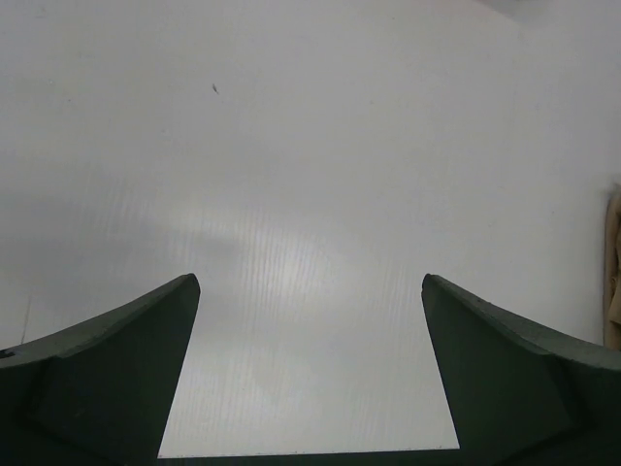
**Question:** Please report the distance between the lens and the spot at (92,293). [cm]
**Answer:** 25.0

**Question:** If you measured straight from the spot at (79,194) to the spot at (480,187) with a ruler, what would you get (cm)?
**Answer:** 34.9

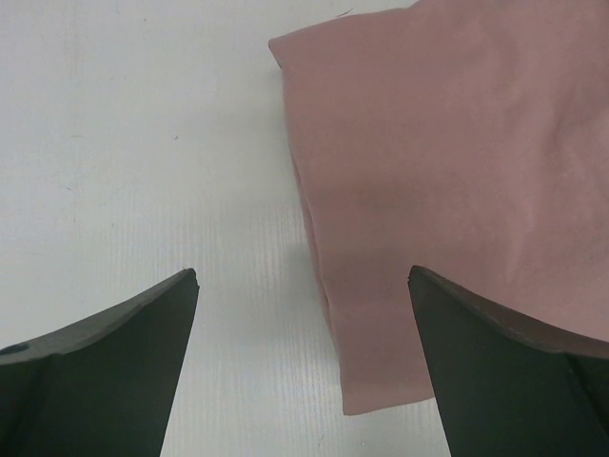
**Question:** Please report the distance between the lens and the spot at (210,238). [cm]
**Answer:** 28.2

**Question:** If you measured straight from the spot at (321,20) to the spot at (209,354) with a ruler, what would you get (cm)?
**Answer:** 26.7

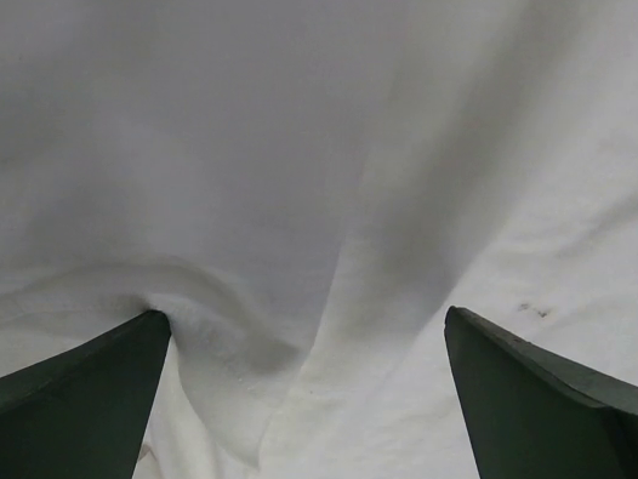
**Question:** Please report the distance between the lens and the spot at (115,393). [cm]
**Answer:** 10.8

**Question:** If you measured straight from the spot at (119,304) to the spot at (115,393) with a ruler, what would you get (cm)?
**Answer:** 3.8

